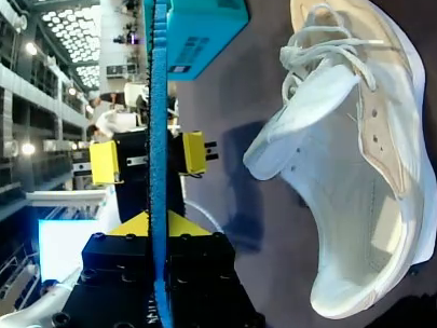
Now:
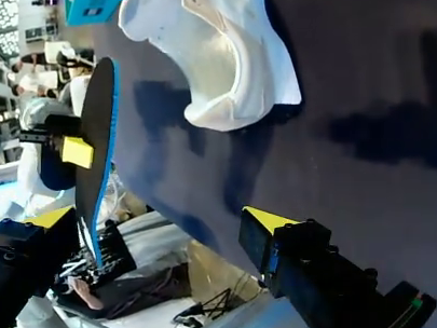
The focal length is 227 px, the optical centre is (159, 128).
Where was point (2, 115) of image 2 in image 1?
[76, 144]
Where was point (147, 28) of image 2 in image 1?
[282, 154]
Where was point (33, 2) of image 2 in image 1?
[115, 40]
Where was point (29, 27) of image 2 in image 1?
[110, 64]
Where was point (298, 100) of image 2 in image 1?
[430, 254]
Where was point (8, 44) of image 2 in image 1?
[88, 77]
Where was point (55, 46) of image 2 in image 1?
[135, 89]
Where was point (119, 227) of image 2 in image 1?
hidden
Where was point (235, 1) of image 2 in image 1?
[410, 127]
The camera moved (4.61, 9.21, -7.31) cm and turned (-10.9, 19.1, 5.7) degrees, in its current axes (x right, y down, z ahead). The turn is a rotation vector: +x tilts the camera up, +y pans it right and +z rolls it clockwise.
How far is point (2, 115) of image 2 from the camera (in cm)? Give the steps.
Same point in image 1: (76, 144)
Lens distortion: too large to triangulate
Depth ≈ 589.0 cm
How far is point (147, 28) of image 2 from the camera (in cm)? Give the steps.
Same point in image 1: (282, 154)
Lens distortion: too large to triangulate
Depth ≈ 22.8 cm
